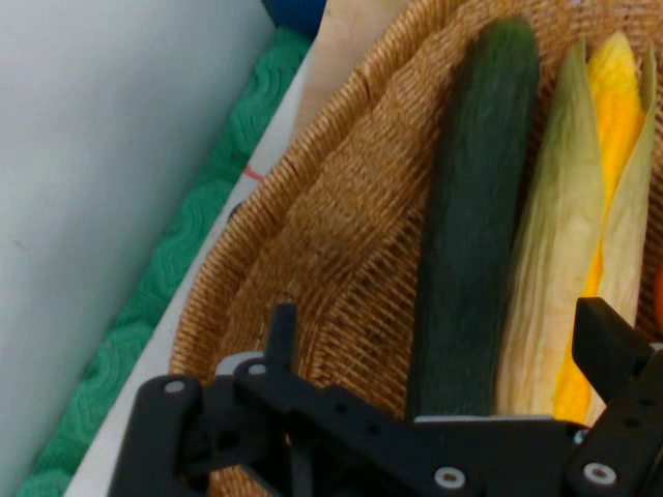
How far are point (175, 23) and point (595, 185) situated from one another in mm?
360

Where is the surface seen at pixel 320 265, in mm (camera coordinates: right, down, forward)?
(-6, 9, 309)

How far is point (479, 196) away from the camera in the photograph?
10.41 inches

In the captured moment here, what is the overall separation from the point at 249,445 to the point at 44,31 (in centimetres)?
35.4

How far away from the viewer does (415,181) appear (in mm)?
313

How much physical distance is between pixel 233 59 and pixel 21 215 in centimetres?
23.9

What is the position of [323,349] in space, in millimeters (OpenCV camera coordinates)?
(-4, 51, 314)

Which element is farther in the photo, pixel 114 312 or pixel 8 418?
pixel 114 312

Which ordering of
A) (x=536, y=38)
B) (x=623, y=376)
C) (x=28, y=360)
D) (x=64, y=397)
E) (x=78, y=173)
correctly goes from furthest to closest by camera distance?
(x=64, y=397) → (x=28, y=360) → (x=78, y=173) → (x=536, y=38) → (x=623, y=376)

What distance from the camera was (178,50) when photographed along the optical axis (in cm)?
51.0

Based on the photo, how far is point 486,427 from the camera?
116 mm

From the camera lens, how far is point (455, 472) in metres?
0.10

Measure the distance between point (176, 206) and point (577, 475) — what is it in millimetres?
548

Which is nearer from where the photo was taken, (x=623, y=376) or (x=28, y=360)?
(x=623, y=376)

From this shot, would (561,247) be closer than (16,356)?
Yes

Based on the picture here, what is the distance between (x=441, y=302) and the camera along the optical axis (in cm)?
25.5

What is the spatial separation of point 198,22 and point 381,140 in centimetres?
28.8

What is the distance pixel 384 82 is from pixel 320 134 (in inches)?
1.47

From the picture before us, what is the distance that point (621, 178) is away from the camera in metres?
0.26

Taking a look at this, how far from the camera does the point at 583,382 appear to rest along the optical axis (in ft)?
0.80

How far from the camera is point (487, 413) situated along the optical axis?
24.9 centimetres

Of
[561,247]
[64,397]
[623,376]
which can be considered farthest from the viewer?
[64,397]

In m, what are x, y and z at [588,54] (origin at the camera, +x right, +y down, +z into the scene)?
(0.123, -0.093, 0.303)
